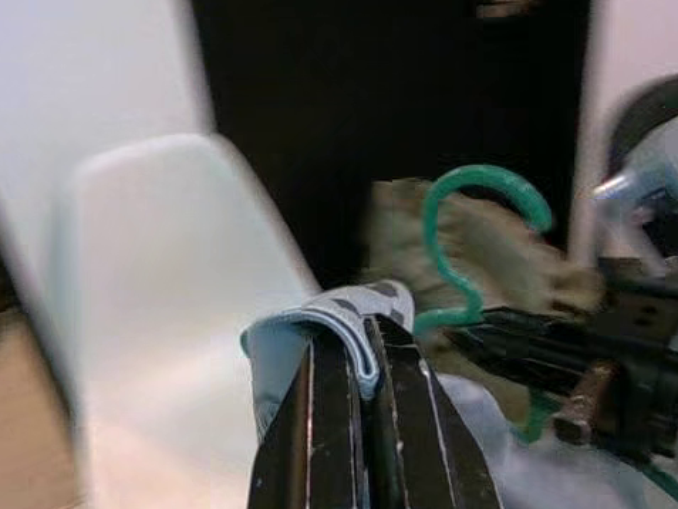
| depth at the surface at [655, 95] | 1009 millimetres |
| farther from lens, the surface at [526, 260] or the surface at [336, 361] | the surface at [526, 260] |
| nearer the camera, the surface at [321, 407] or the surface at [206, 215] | the surface at [321, 407] |
